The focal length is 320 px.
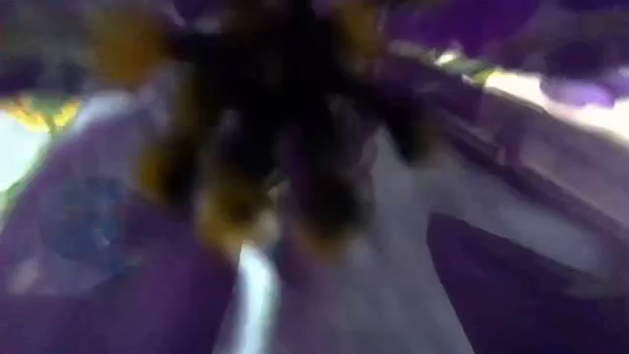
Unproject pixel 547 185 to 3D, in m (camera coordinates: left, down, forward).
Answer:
(-0.257, 0.010, 0.349)

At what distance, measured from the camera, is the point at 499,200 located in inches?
13.43

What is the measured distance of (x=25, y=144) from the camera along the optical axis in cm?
35.3

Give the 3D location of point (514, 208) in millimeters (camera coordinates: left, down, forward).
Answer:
(-211, 35, 336)

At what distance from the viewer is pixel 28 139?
0.357 meters

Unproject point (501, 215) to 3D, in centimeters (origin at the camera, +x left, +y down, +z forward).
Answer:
(-19.5, 4.2, 33.2)

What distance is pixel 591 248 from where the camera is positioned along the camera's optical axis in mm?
316

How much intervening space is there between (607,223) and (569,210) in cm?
3.7

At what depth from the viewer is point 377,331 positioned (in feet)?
0.903

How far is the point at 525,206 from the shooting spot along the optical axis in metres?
0.338

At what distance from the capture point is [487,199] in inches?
13.44

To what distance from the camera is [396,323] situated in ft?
0.917

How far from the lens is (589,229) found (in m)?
0.326
